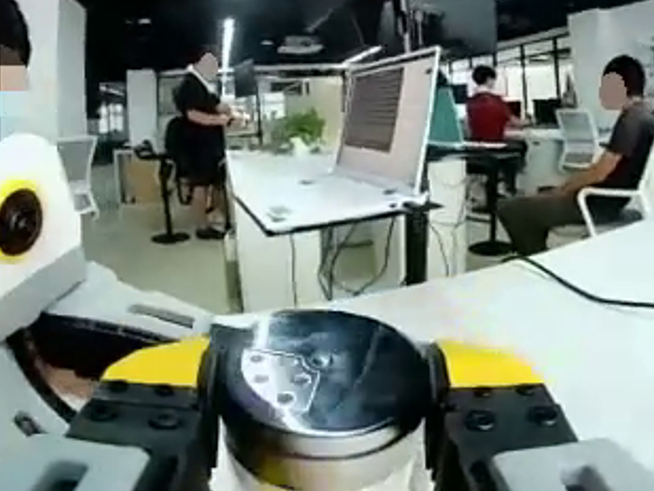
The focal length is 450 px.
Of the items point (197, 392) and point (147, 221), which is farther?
point (147, 221)

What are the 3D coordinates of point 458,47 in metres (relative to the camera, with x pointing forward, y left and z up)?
(1.843, -0.615, 0.888)

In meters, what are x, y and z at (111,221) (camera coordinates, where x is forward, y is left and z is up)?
(4.632, 2.424, 0.183)

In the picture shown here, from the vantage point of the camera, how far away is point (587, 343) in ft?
1.442

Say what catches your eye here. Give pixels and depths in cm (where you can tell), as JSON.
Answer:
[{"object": "black cable", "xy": [646, 301]}, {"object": "open laptop", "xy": [382, 121], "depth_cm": 82.3}]

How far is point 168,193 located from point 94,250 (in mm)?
990

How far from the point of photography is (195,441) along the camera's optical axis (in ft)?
0.242

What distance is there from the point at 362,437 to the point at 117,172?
5.915 m

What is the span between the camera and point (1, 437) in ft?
0.345

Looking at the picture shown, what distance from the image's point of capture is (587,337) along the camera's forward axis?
453 mm

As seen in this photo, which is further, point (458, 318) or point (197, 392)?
point (458, 318)

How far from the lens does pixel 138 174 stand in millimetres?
5093

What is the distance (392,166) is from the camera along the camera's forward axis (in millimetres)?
772

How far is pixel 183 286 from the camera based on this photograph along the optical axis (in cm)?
284.9

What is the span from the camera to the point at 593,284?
0.588 m

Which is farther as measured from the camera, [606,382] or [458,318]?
[458,318]

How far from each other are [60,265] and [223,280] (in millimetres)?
2872

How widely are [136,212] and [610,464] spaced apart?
18.131ft
